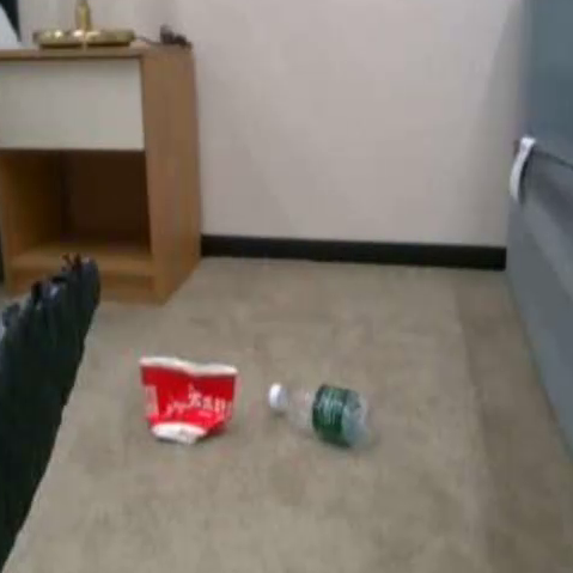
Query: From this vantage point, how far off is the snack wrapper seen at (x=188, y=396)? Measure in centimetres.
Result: 91.6 cm
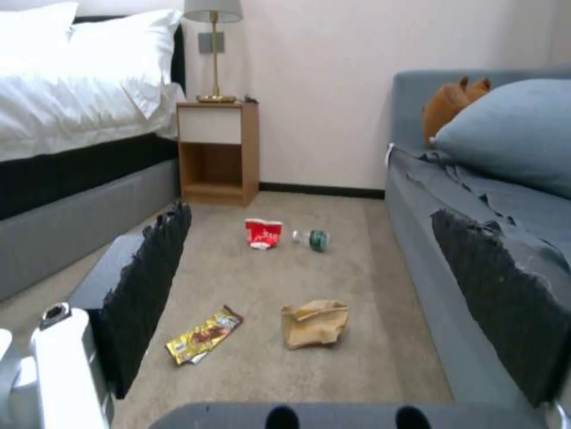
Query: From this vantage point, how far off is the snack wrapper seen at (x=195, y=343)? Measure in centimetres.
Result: 73.5 cm
